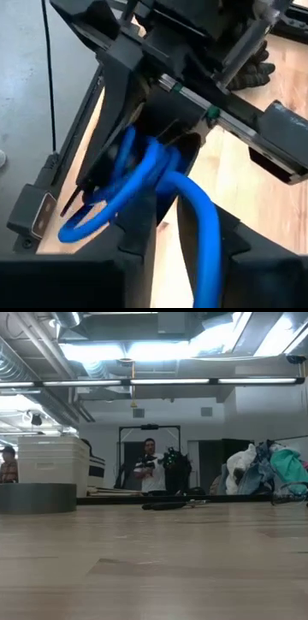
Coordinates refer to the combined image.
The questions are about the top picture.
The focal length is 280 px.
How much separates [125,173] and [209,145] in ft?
0.837

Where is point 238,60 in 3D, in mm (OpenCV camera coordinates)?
(47, -52, 154)

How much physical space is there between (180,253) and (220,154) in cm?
14.6

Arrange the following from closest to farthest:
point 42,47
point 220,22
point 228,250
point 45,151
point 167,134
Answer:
1. point 228,250
2. point 220,22
3. point 167,134
4. point 45,151
5. point 42,47

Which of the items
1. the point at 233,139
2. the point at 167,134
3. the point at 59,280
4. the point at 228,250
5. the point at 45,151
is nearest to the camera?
the point at 59,280

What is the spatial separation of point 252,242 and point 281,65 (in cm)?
49.0

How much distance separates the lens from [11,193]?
104.2 cm

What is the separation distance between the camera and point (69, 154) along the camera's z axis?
352 mm

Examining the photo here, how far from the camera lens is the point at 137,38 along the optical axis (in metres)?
0.150

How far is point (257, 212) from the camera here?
0.362m

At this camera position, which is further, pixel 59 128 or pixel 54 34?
pixel 54 34

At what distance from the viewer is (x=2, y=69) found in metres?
1.278

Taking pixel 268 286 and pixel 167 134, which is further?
pixel 167 134

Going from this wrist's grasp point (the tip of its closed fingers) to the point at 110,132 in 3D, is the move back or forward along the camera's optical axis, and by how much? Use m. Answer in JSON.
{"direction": "forward", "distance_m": 0.046}

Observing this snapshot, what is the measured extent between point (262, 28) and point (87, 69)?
4.252ft

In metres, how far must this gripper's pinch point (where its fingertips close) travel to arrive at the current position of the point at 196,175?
0.265

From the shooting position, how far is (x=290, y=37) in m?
0.507

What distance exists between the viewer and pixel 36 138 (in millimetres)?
1155

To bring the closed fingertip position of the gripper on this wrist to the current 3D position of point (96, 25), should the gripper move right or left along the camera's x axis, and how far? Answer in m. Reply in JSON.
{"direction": "left", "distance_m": 0.042}

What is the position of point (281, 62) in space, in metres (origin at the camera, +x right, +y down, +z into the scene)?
(0.219, -0.156, 0.483)

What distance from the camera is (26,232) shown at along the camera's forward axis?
25.9 cm

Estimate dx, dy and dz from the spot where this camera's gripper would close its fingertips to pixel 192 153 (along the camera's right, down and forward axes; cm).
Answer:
(1.6, -1.8, 5.1)

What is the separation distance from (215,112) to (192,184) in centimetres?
5.8

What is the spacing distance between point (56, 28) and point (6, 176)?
2.715 feet

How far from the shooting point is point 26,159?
111.0cm

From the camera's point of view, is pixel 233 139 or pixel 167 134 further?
pixel 233 139

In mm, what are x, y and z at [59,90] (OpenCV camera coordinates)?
(-442, -298, 1270)
